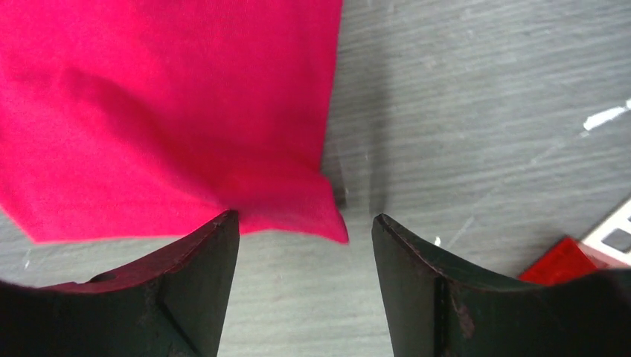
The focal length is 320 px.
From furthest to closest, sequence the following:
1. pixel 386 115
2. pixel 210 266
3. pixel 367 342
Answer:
pixel 367 342, pixel 386 115, pixel 210 266

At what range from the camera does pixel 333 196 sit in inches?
5.96

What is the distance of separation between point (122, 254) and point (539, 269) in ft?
0.722

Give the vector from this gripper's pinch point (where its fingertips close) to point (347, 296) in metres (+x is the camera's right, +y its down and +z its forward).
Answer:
(0.023, 0.046, 0.032)

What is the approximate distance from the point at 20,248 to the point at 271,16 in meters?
0.194

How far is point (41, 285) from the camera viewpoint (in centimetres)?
19.6

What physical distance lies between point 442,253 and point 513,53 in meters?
0.080

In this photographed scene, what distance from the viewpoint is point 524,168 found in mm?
137

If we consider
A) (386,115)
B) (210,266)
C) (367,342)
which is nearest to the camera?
(210,266)

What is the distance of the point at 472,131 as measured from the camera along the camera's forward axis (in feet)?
0.432

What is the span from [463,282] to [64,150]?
171mm

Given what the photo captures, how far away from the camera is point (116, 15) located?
0.387 ft

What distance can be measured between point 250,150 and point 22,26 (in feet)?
0.321

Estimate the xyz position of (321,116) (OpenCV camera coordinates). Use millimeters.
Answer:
(4, -27, 133)

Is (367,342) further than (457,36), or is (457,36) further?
(367,342)

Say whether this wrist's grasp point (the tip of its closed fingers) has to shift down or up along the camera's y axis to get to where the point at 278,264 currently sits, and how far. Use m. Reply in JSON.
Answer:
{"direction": "down", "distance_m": 0.026}

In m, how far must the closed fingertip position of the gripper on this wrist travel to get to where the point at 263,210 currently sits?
0.020

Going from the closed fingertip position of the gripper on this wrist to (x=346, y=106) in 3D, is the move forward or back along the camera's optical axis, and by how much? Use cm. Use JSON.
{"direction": "back", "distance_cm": 1.8}

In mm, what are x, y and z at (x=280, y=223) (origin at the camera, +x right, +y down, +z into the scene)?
(-15, 20, 157)

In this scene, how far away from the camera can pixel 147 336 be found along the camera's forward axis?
0.067 m

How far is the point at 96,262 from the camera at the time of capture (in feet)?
0.602

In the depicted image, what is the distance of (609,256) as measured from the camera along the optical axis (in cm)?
15.3

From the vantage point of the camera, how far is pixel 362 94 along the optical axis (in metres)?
0.128

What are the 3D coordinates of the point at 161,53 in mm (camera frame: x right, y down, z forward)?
(-59, -50, 124)

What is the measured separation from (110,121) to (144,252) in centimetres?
7.7

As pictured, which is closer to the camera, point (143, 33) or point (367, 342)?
point (143, 33)

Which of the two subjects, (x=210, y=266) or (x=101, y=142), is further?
(x=101, y=142)
